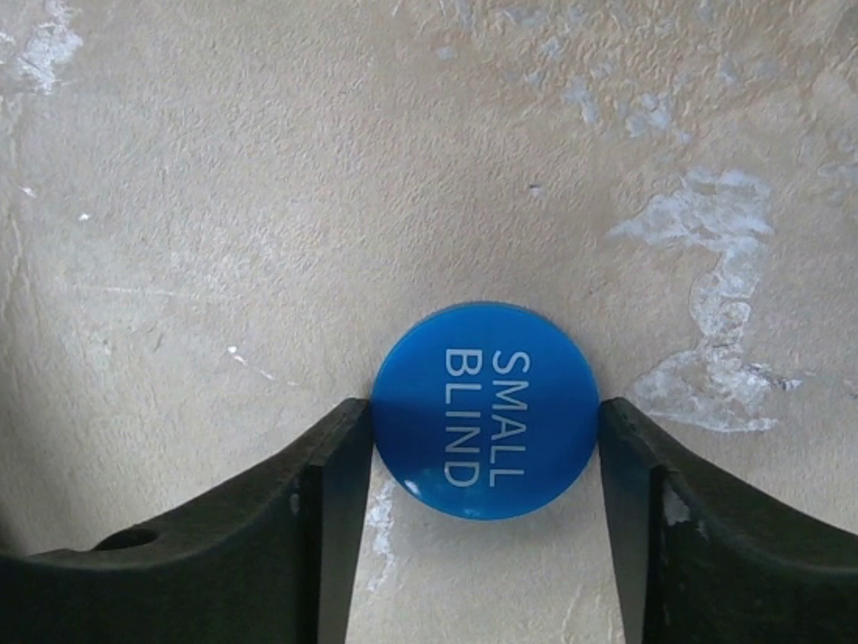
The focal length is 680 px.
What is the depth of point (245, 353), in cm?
14.9
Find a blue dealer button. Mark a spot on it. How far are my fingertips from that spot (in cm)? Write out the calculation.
Where the fingertips would meet: at (485, 412), depth ≈ 15.0 cm
Blue dealer button: at (482, 398), depth ≈ 14.4 cm
Ahead = object depth - fingertip depth = 14.4 - 15.0 = -0.6 cm
Right of the fingertips ≈ -0.1 cm
Down from the fingertips ≈ -0.4 cm
Total distance = √(ahead² + right² + down²) = √((-0.6)² + (-0.1)² + (-0.4)²) = 0.7 cm
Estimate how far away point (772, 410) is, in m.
0.151
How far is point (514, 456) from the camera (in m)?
0.147
